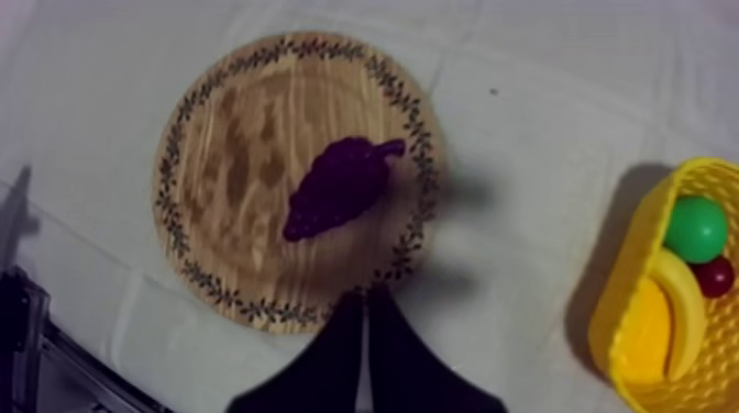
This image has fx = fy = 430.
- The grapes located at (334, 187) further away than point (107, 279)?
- No
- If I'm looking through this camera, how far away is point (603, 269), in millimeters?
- 370 mm or so.
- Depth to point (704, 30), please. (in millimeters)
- Around 395 mm.
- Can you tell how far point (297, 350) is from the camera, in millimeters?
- I'd say 383 mm.
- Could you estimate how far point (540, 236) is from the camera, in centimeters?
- 37.9 cm from the camera.
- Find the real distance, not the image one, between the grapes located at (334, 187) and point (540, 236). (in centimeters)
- Around 19.3 cm, point to point.
